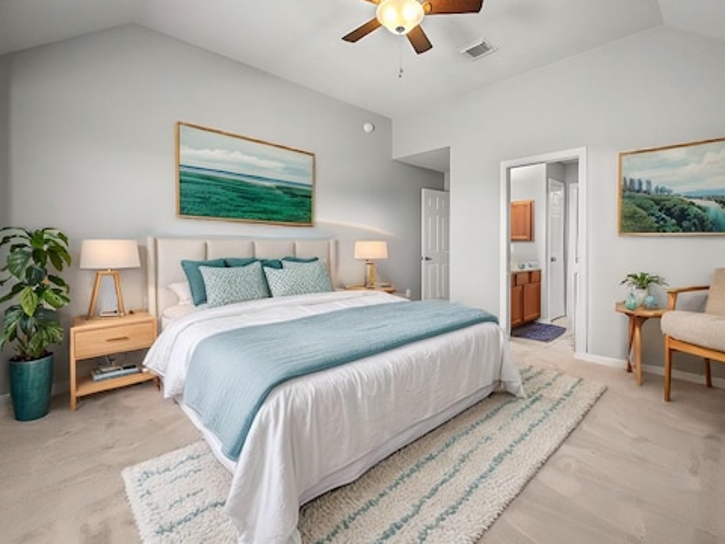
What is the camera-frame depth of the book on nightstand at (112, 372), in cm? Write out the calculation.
Edges: (91, 375), (138, 366)
Physical span across the line of sight ≈ 36.4 cm
Apparent span = √((138 - 91)² + (375 - 366)²) = 48 px
Focal length ≈ 380 px
Distance from the camera = focal length · physical span / apparent span = 380 · 36.4 / 48 = 288.2 cm
